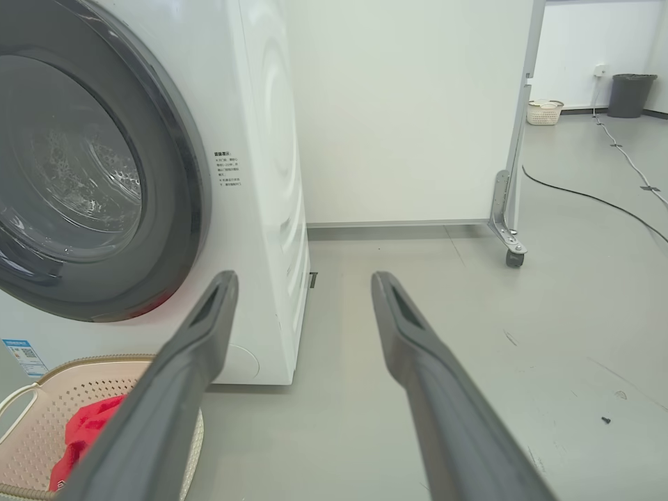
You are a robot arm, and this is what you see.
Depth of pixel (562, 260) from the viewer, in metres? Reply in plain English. Measured from the camera, pixel (562, 260) is 1.033 metres away.
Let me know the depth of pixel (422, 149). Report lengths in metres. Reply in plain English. The estimated depth of pixel (422, 149) from the camera is 1.052 metres.
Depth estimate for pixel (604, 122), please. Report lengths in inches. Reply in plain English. The camera sees pixel (604, 122) at a depth of 108.0 inches.
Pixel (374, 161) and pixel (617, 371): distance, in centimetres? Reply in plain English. The vector from pixel (374, 161) to pixel (617, 371) has a length of 74.9 centimetres.
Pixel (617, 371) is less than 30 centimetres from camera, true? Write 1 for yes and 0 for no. 0
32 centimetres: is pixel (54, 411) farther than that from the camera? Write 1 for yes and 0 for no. 1
